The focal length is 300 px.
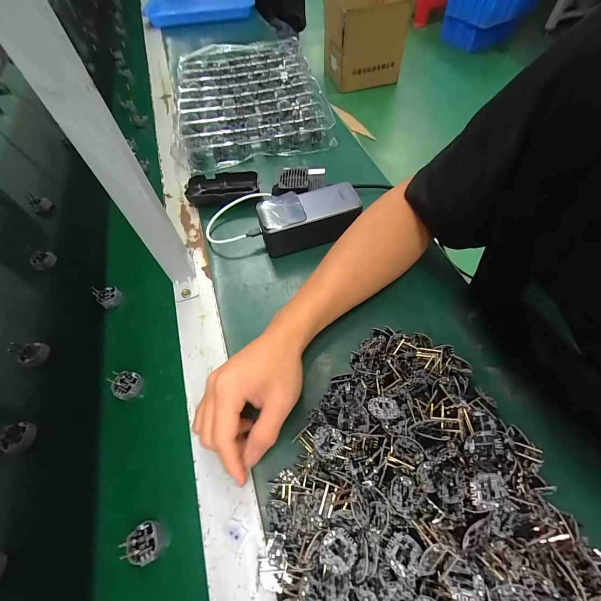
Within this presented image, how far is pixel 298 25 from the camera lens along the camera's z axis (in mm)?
939

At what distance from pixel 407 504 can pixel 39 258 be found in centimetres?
53.5

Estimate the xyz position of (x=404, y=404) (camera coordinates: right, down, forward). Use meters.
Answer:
(0.087, 0.087, 0.252)

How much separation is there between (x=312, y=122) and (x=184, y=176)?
0.24 meters

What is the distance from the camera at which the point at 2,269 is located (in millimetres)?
622

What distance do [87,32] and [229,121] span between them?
26.75 inches

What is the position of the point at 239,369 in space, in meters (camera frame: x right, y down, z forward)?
(-0.050, 0.057, 0.250)

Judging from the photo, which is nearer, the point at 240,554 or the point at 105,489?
the point at 240,554

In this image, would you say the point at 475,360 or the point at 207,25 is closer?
the point at 475,360

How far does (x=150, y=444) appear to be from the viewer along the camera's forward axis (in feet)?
1.05

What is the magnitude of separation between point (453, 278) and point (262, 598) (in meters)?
0.36

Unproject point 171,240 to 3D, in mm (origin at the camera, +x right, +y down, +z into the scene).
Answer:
(-147, -68, 346)

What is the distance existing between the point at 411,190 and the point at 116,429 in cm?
40.2

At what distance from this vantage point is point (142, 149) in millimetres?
563

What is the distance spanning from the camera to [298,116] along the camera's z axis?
0.54 m

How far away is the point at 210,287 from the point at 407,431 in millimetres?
274

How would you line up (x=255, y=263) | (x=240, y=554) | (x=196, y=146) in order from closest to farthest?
(x=240, y=554), (x=255, y=263), (x=196, y=146)

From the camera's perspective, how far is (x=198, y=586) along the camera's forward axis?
0.843 feet

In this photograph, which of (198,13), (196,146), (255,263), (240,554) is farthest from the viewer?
(198,13)

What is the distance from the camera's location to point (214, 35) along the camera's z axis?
1037 mm

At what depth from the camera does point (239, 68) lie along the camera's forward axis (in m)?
0.64

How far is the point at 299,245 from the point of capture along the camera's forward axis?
402mm

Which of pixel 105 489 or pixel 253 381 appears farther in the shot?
pixel 105 489
